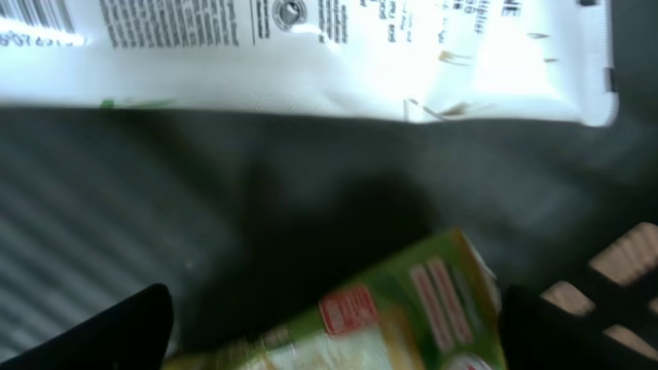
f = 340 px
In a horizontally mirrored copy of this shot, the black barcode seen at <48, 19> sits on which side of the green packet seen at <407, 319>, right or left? right
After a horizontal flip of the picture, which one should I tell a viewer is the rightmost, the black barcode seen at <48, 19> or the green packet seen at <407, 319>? the black barcode
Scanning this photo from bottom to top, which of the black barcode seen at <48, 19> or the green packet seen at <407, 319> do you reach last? the black barcode
